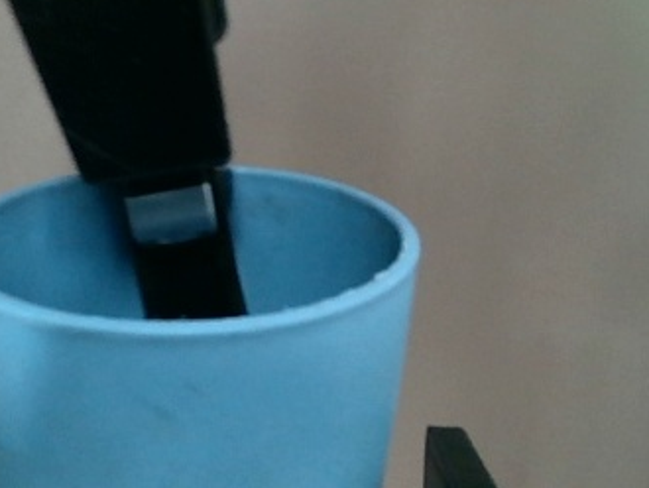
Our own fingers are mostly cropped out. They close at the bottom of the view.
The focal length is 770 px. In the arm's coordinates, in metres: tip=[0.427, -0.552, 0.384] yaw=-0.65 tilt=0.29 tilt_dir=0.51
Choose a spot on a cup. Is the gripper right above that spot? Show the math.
Cup: pixel (185, 451)
Spot straight below the gripper: (200, 471)
Error right in the picture ≈ -0.005 m
Error up in the picture ≈ 0.011 m
Picture right, in the arm's axes = (cos(yaw), sin(yaw)) = (cos(-0.65), sin(-0.65)) = (0.796, -0.605)
Picture up, in the arm's axes = (-sin(yaw), cos(yaw)) = (0.605, 0.796)
Move = error right * picture right + error up * picture up = -0.005 * (0.796, -0.605) + 0.011 * (0.605, 0.796) = (0.003, 0.012) m
Target = tip + move = (0.427, -0.552) + (0.003, 0.012) = (0.430, -0.540) m
Length of the move = sqrt(0.003^2 + 0.012^2) = 0.012 m
Lined up (within 0.02 m)? 0.012 < 0.02, so yes
